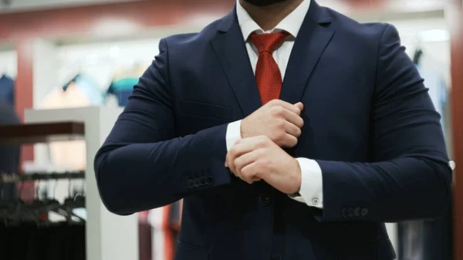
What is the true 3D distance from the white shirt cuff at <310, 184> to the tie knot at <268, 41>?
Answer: The straight-line distance between the white shirt cuff at <310, 184> and the tie knot at <268, 41> is 32 cm.
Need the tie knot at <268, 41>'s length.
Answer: End to end, the tie knot at <268, 41> spans about 7 cm.
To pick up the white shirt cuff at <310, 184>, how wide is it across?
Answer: The white shirt cuff at <310, 184> is approximately 9 cm in width.
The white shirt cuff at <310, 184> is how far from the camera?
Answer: The distance from the camera to the white shirt cuff at <310, 184> is 162 cm.
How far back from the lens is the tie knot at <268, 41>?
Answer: Seen from the camera, the tie knot at <268, 41> lies at a depth of 175 cm.
